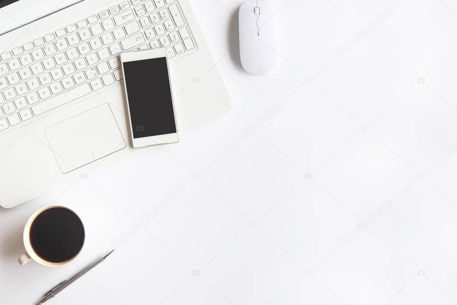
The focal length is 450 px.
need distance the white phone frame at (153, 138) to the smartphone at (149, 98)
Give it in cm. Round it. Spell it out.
Six centimetres.

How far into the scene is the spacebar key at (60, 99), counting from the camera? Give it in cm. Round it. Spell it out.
Sixty-seven centimetres.

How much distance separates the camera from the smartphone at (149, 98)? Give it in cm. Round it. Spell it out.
Sixty-eight centimetres.

